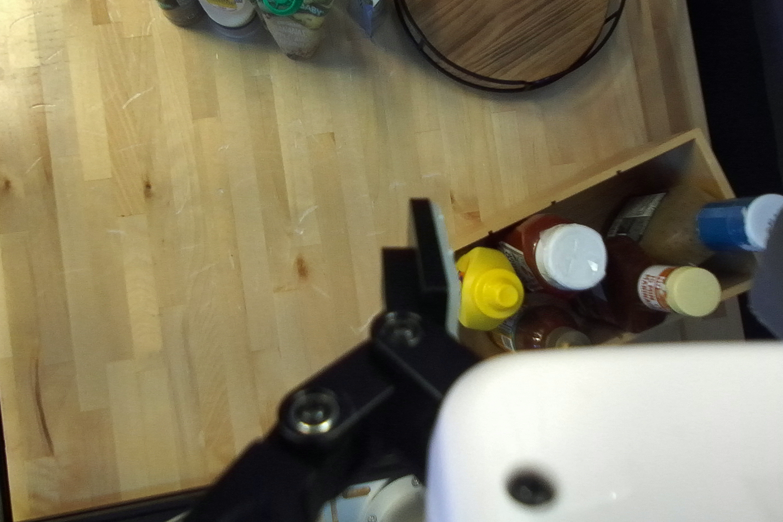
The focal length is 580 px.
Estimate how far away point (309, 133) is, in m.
0.604
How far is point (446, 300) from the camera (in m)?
0.122
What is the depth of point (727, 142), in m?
0.825
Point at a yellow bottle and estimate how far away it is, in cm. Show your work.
Location: (491, 291)
Opposite edges: (488, 248), (492, 329)
Size in pixels = √((492 − 488)² + (329 − 248)²) = 81 px
Actual size ≈ 6.6 cm
Distance from the camera = focal length × actual size / size in pixels = 580 × 6.6 / 81 = 47.3 cm
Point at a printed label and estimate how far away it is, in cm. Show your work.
Location: (654, 276)
Opposite edges: (653, 309), (658, 265)
Size in pixels = √((658 − 653)² + (309 − 265)²) = 44 px
Actual size ≈ 3.4 cm
Distance from the camera = focal length × actual size / size in pixels = 580 × 3.4 / 44 = 44.8 cm
